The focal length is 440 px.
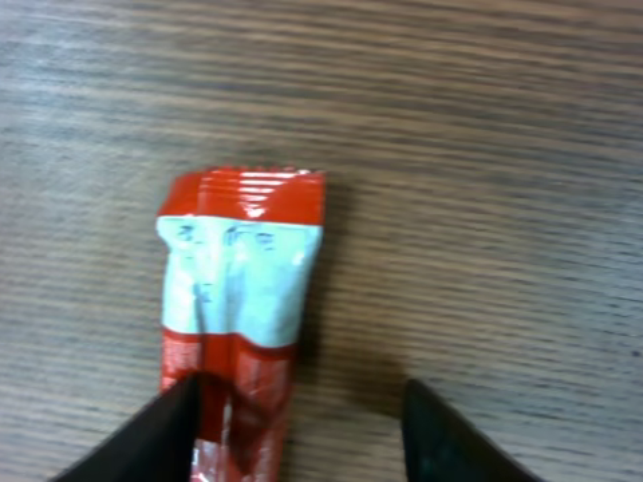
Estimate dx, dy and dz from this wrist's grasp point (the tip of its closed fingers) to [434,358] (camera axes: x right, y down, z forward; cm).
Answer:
(3.0, -0.8, 0.5)

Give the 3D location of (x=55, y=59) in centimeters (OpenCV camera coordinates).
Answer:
(-5.6, -3.8, 8.8)

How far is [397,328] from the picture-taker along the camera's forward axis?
98 mm

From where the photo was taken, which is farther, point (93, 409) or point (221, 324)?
point (93, 409)

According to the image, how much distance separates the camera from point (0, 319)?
3.91 inches

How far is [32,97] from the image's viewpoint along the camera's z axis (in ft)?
0.293

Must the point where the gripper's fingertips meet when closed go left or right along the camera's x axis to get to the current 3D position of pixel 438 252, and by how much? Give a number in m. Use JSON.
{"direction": "right", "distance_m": 0.030}

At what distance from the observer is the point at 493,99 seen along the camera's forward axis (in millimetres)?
89

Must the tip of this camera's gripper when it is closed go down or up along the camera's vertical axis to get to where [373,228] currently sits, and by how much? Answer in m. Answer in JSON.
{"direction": "up", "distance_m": 0.037}

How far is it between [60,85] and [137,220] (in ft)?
0.107

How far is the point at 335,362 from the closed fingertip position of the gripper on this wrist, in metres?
0.012

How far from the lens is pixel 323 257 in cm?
9.5

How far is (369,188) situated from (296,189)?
0.063 ft

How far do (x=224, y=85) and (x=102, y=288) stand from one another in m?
0.054

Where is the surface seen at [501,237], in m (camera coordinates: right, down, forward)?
(0.038, -0.001, 0.094)

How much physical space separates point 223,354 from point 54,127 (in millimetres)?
61

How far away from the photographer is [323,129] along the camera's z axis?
0.090 metres

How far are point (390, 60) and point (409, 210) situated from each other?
1.21 inches

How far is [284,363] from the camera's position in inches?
3.37

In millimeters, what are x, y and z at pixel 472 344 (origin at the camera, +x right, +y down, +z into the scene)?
(34, 23, 99)

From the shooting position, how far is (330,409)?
4.03 inches

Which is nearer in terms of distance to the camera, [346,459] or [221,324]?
[221,324]

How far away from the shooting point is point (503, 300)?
9.7 centimetres

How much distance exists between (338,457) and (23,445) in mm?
80
